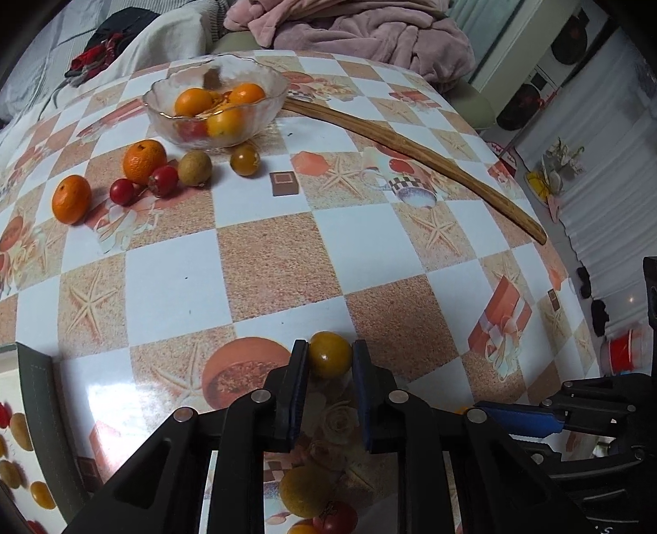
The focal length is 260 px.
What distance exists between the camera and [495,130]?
1.401m

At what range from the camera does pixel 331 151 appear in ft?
0.694

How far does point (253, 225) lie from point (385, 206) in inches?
4.03

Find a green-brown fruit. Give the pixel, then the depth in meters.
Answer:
(195, 168), 0.147 meters

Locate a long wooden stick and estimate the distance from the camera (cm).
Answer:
(416,148), 23.5 cm

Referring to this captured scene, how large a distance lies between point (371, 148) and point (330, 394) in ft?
0.707

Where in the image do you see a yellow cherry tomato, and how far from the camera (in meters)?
(329, 354), 0.113 meters

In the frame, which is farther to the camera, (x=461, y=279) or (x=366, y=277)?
(x=461, y=279)

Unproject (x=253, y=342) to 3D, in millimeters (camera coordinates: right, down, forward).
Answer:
(-40, 40, 128)

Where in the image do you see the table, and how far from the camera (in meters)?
(266, 255), 0.152 meters

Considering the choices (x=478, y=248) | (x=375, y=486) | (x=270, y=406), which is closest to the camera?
(x=270, y=406)

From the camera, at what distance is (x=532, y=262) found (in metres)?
0.224

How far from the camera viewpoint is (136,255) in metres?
0.130

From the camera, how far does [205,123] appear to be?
0.466ft

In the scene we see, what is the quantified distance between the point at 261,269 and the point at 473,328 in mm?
155

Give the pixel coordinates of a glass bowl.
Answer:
(262, 76)

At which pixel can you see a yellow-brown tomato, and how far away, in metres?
(244,160), 0.163 metres

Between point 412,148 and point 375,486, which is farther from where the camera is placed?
point 412,148

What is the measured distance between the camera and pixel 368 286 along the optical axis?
6.27 inches

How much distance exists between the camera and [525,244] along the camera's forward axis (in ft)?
0.769

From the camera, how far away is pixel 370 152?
224 millimetres

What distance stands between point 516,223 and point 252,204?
289 mm

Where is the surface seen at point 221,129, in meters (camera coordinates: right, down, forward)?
(-0.077, -0.100, 0.154)
